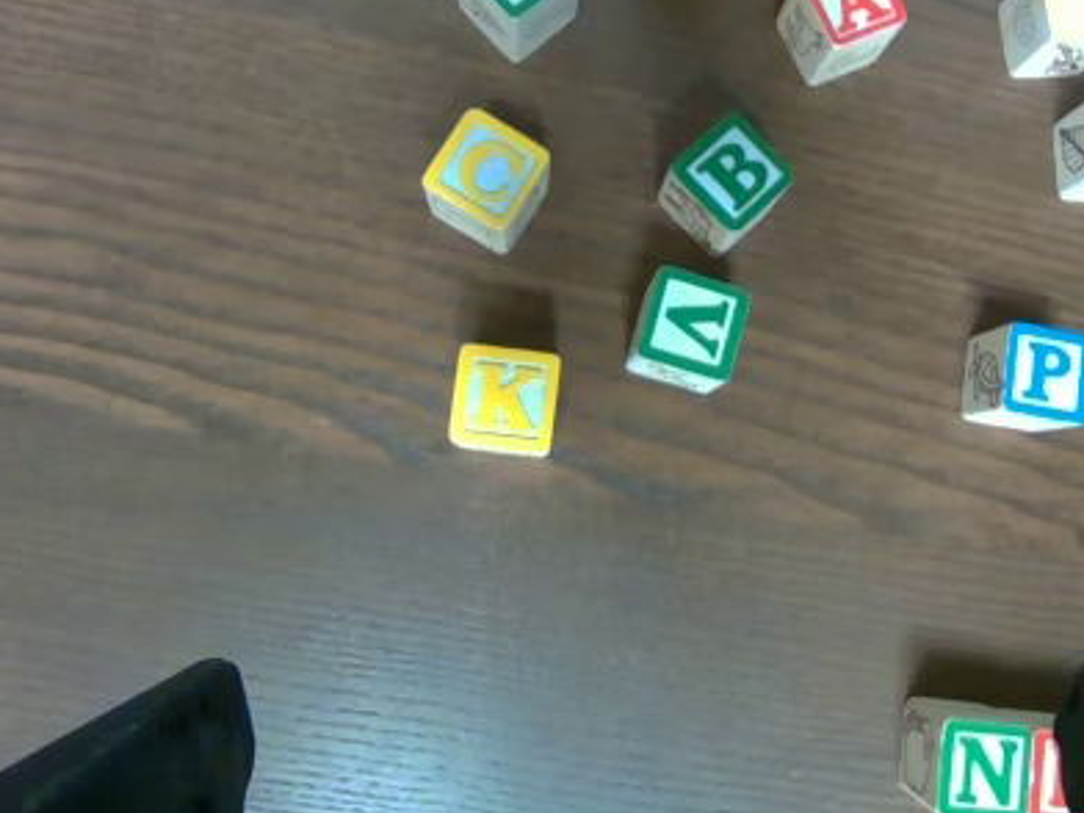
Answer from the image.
Q1. If the image were rotated 90 degrees counterclockwise, would the yellow-topped cube at x=510, y=380 be above or below the wooden cube at x=1063, y=9?
A1. below

Q2. If a cursor moved straight across the picture from right to left, would it pass the wooden cube at x=1063, y=9 before the yellow-topped cube at x=510, y=380?
A2. yes

